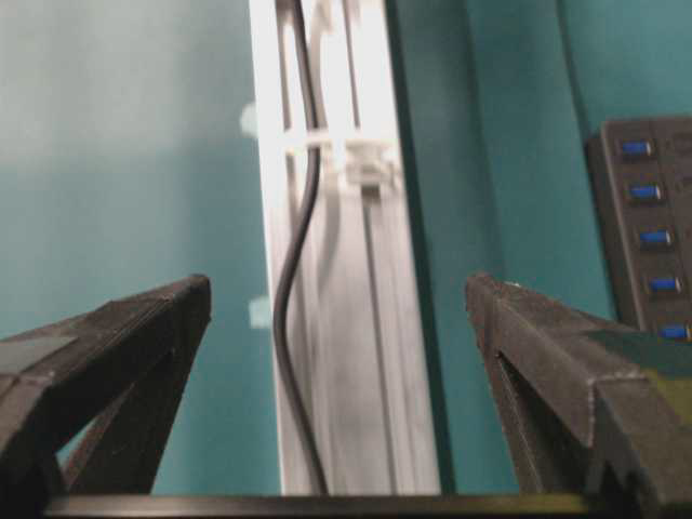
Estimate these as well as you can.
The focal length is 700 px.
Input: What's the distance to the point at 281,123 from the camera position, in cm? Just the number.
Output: 30.8
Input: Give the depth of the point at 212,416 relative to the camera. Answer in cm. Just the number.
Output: 29.7
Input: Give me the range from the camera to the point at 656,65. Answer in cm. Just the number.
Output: 34.6
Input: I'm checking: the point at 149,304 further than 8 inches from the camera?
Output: No.
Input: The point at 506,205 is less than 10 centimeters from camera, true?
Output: No.
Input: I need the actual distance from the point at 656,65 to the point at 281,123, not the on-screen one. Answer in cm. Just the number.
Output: 18.9
